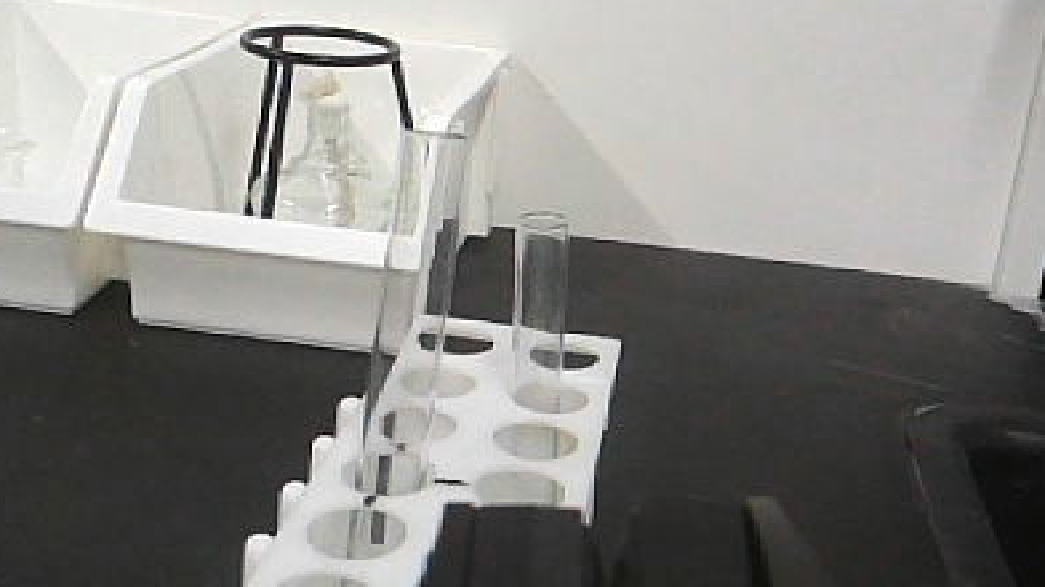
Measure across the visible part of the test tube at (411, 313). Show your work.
True size ≈ 9.1 cm
Edges: (387, 494), (436, 132)
Size in pixels = √((436 - 387)² + (494 - 132)²) = 365 px
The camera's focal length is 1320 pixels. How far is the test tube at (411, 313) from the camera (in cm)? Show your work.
Distance = focal length × true size / size in pixels = 1320 × 9.1 / 365 = 32.9 cm
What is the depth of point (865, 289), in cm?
78.3
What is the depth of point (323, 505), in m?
0.318
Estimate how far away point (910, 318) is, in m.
0.743
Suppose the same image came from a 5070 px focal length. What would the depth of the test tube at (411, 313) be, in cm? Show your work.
Distance = focal length × true size / size in pixels = 5070 × 9.1 / 365 = 126.4 cm
